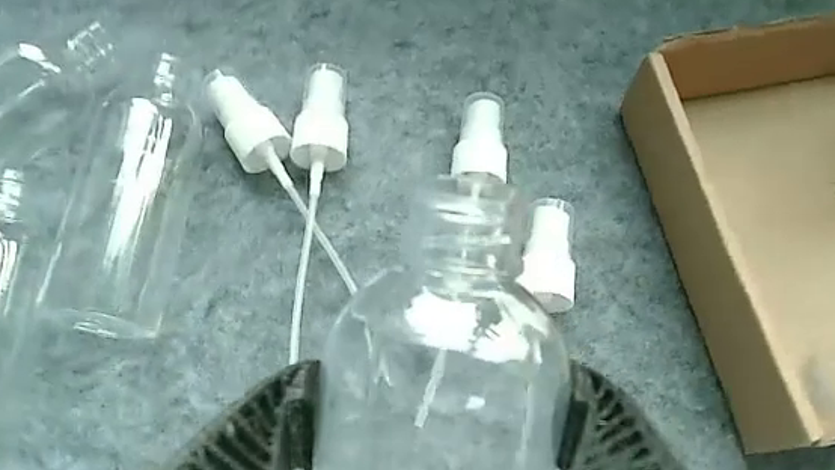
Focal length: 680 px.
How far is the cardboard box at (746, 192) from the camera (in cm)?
25.8
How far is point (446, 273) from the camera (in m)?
0.107
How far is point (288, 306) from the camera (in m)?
0.264
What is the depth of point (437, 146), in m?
0.289
